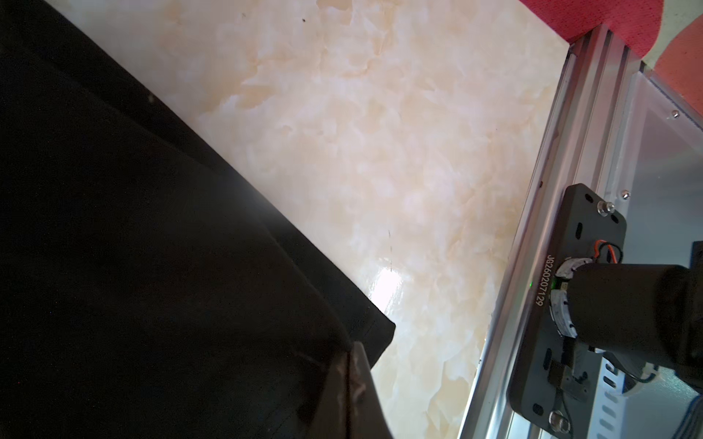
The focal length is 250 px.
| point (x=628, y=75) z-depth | 29.6cm |
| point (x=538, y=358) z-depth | 19.2cm |
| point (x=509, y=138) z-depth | 23.0cm |
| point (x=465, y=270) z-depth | 19.7cm |
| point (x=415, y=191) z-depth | 19.5cm |
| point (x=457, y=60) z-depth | 22.8cm |
